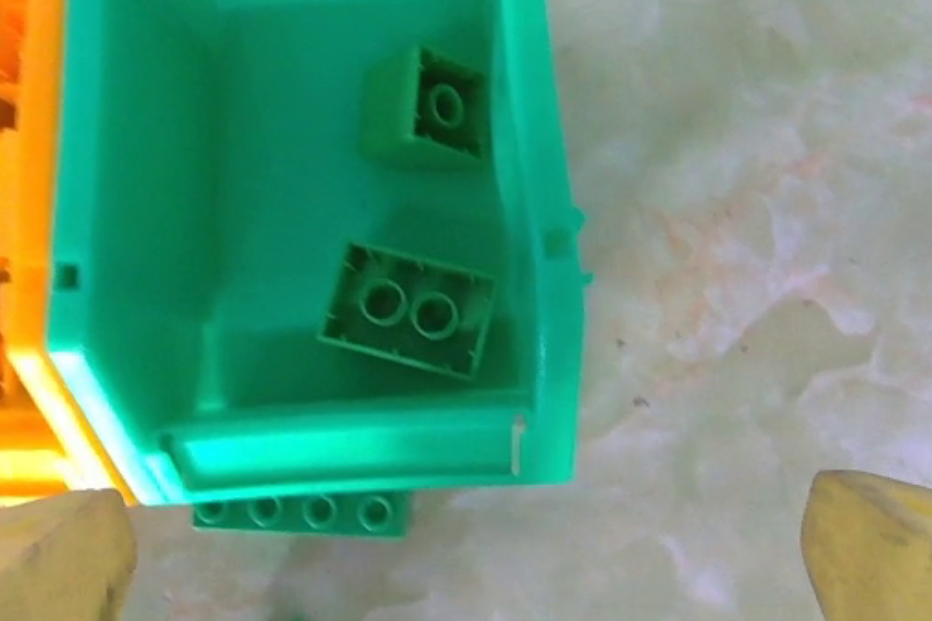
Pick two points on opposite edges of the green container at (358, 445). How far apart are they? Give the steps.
True span ≈ 12.1 cm
Opposite edges: (58, 163), (566, 163)
Span in pixels = 566 − 58 = 508 px
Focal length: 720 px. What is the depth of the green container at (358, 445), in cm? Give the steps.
Distance = focal length × true span / span in pixels = 720 × 12.1 / 508 = 17.1 cm
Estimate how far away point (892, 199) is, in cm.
23.3
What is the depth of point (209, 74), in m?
0.248
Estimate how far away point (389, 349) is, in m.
0.214
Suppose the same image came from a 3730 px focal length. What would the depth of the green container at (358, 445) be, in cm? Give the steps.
Distance = focal length × true span / span in pixels = 3730 × 12.1 / 508 = 88.8 cm
